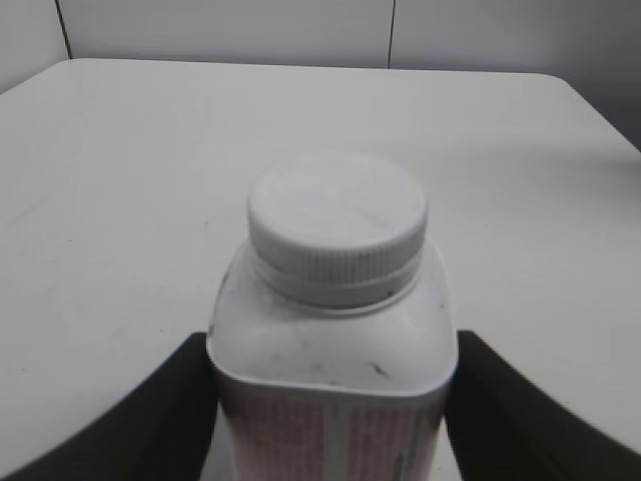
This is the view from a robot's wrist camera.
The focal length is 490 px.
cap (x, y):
[338, 225]
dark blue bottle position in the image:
not in frame
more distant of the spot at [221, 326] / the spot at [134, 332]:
the spot at [134, 332]
